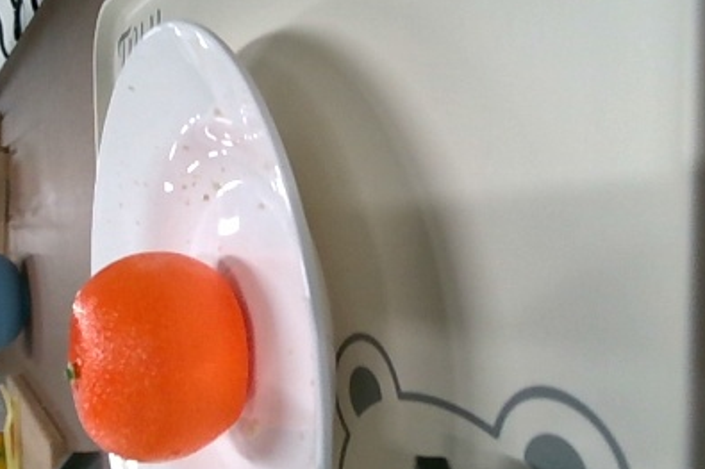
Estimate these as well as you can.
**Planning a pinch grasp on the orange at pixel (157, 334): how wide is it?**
0.062 meters.

